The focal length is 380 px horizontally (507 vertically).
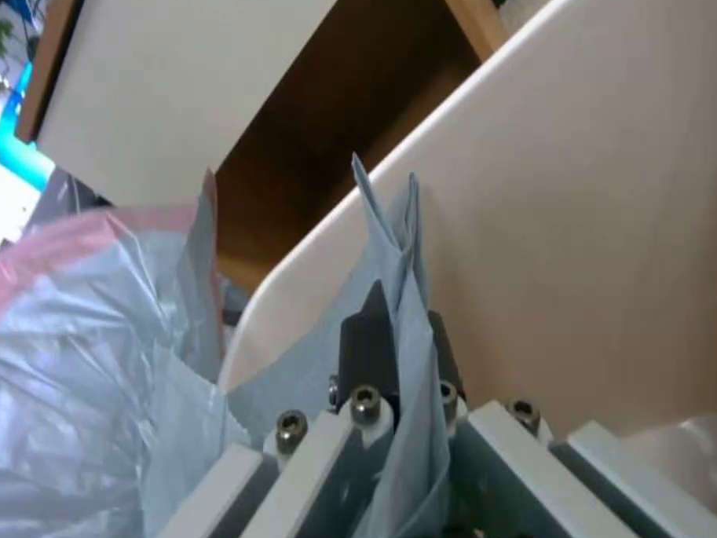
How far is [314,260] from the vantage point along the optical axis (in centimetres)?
21.6

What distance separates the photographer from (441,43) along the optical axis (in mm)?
612

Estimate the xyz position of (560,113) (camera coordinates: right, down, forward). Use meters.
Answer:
(0.087, -0.050, 0.164)

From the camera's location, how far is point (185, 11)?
321 millimetres

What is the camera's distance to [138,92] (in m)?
0.362

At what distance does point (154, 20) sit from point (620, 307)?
15.18 inches

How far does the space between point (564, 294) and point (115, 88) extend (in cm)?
40.1

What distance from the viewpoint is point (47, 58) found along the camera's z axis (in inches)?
13.35

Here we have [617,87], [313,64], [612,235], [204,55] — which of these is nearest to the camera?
[617,87]

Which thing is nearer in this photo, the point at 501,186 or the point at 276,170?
the point at 501,186

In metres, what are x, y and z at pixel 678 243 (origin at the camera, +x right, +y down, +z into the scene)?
(0.161, -0.010, 0.192)

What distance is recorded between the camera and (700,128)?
159 millimetres

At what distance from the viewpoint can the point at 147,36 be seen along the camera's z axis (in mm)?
332

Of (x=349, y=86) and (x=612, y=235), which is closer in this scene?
(x=612, y=235)

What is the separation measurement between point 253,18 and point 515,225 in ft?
0.850

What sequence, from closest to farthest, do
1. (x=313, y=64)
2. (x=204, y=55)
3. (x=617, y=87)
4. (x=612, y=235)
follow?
1. (x=617, y=87)
2. (x=612, y=235)
3. (x=204, y=55)
4. (x=313, y=64)

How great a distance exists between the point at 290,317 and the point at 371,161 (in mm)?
432

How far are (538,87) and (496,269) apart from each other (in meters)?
0.081

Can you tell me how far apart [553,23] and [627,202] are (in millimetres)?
83

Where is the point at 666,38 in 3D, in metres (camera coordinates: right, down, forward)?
(0.116, -0.065, 0.143)

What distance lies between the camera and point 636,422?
0.276 meters

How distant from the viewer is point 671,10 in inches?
5.42

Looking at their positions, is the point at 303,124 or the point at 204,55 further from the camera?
the point at 303,124
